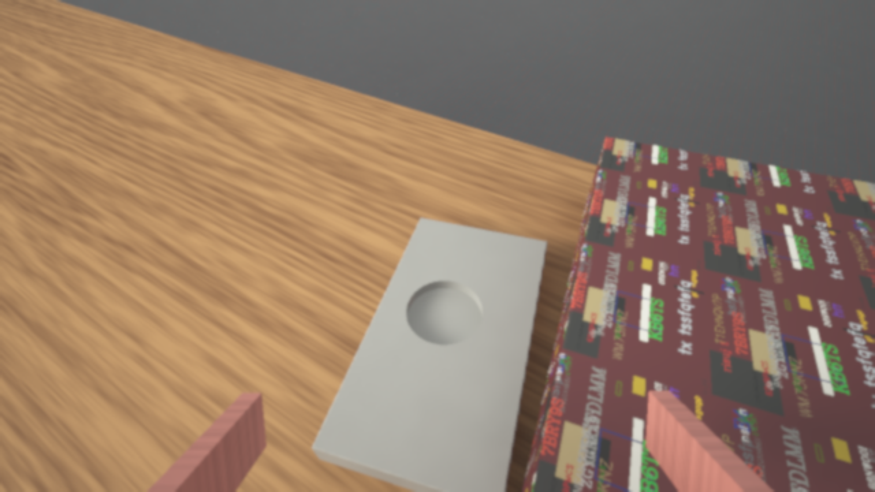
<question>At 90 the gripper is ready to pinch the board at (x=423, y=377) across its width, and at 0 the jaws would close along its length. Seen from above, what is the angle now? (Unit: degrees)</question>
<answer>About 74°</answer>
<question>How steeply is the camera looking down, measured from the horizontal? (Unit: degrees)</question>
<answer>About 47°</answer>
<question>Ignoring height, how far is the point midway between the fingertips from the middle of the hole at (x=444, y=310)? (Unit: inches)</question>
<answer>About 2.5 inches</answer>
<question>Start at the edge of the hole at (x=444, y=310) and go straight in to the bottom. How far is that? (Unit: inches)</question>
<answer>About 0.2 inches</answer>
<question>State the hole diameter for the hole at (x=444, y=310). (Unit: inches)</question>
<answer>About 1.3 inches</answer>
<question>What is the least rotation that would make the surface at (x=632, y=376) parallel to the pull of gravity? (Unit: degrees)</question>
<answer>About 90°</answer>
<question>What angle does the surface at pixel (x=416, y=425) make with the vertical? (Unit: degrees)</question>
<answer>About 90°</answer>
